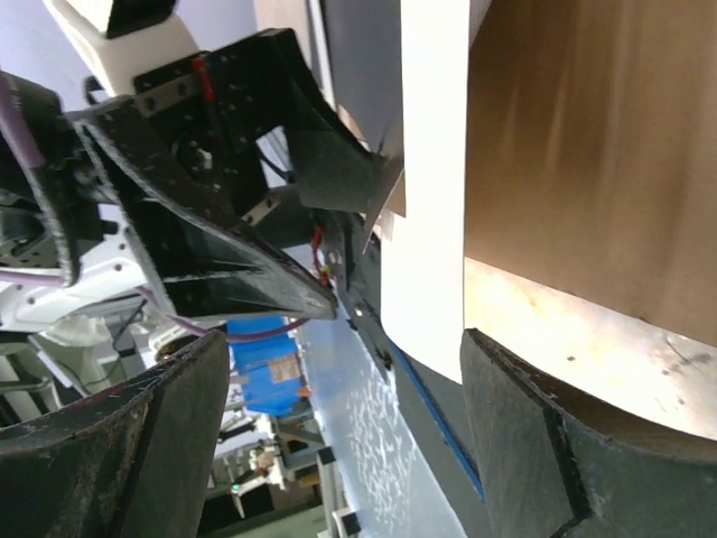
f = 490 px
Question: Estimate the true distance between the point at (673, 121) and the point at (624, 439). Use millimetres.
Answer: approximately 84 millimetres

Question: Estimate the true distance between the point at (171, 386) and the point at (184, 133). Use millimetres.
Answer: approximately 175 millimetres

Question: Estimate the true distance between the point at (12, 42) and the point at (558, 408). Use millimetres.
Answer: approximately 727 millimetres

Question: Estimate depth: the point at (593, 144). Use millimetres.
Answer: approximately 140 millimetres

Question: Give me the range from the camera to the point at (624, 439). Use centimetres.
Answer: approximately 7.0 centimetres

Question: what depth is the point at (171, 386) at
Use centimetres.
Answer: approximately 10.0 centimetres

